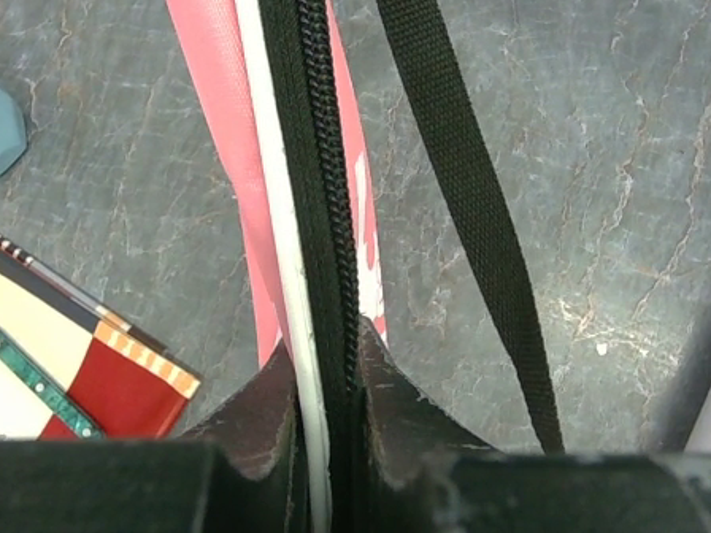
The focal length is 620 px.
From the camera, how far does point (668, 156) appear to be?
1.257ft

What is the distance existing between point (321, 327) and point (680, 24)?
0.395 meters

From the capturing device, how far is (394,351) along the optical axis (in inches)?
15.28

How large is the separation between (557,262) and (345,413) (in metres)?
0.315

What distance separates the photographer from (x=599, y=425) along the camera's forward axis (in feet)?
1.193

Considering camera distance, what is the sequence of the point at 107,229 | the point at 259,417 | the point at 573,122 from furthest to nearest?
the point at 107,229, the point at 573,122, the point at 259,417

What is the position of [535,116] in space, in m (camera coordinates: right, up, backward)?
(0.116, 0.096, -0.400)

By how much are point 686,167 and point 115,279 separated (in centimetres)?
37.6

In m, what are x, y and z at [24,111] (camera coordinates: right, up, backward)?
(-0.249, 0.116, -0.458)

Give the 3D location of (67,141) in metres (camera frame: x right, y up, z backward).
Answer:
(-0.211, 0.091, -0.448)

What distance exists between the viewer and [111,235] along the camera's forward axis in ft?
1.411

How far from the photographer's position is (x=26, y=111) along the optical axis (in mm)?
458

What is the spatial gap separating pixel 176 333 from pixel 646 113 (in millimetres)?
333

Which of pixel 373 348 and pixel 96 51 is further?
pixel 96 51

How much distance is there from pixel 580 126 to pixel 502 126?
48 mm

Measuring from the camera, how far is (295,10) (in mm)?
103

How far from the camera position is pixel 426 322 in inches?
15.29

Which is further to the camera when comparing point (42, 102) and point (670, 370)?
point (42, 102)

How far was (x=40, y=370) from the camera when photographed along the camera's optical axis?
1.367 feet

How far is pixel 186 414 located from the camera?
40.0 cm

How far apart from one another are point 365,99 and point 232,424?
361 mm

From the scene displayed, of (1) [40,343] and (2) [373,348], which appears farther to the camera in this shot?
(1) [40,343]

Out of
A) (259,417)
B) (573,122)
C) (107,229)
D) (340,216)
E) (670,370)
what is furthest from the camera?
(107,229)
